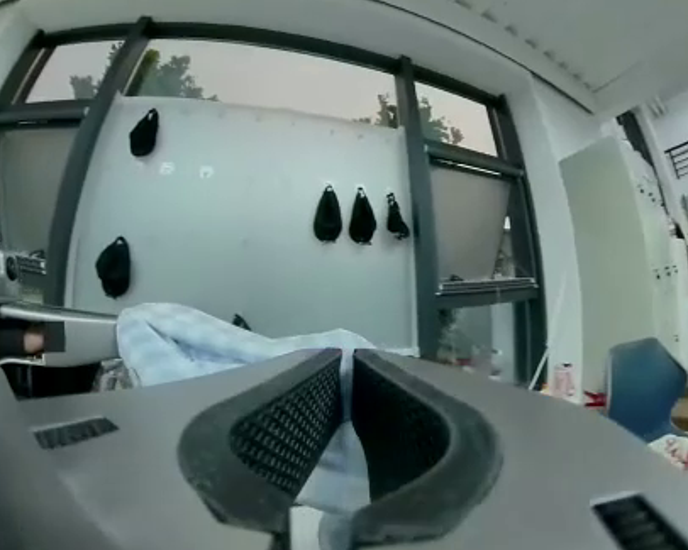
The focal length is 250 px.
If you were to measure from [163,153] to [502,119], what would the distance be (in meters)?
2.26

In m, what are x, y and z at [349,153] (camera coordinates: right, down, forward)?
(0.029, -0.621, 1.205)

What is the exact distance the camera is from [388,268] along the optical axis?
4.045ft

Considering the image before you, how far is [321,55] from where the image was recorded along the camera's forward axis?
1.19 m

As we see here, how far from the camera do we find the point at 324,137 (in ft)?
3.84

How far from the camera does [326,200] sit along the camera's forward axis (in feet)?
3.69

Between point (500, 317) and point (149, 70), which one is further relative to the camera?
point (500, 317)

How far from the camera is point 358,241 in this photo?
46.75 inches

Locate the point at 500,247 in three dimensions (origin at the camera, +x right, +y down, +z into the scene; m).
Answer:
(1.017, -0.145, 1.501)

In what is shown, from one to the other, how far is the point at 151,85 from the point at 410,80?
1519 mm

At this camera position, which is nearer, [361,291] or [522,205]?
[361,291]

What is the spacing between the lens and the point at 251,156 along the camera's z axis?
1.07 m

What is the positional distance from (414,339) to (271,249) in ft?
2.58

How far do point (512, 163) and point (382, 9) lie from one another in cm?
129.7

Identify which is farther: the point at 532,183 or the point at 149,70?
the point at 532,183

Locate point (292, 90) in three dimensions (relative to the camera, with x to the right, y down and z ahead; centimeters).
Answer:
(-29.4, -99.7, 115.3)

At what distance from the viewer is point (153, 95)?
0.94 metres

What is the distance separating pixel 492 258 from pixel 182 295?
168.8cm

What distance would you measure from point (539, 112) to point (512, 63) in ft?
1.39

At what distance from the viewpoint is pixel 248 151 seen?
1.07 metres

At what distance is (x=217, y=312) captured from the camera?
102.3 centimetres
